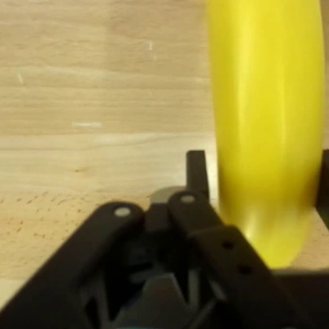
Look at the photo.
Query: How much distance lies between the yellow plastic banana located at (267, 78) and the spot at pixel (242, 112), point to point?
Result: 0.5 inches.
Query: Range to the spot at pixel (9, 172)?
Result: 10.9 inches.
Query: Tell me the distance between the camera and the yellow plastic banana located at (267, 78).
Result: 5.0 inches.
Query: If I'm looking through this camera, how far away is the spot at pixel (275, 170)?
Result: 5.4 inches.
Query: is the camera less than 4 inches away from the spot at pixel (148, 128)
True or false?
Result: False.
